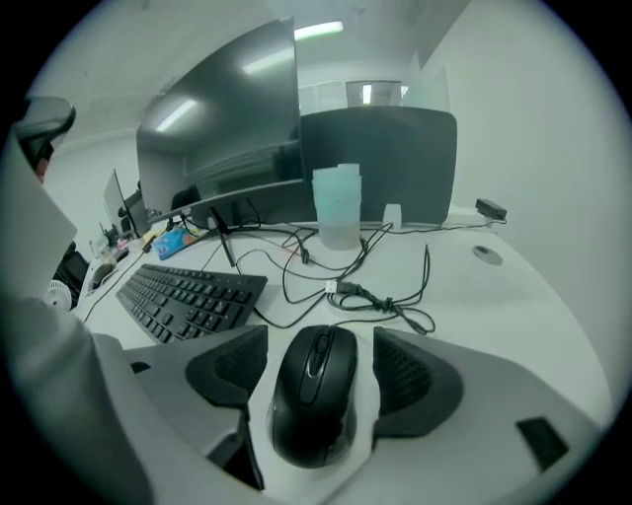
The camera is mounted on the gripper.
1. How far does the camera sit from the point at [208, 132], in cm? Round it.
About 27 cm
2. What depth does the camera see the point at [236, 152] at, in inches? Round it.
About 12 in
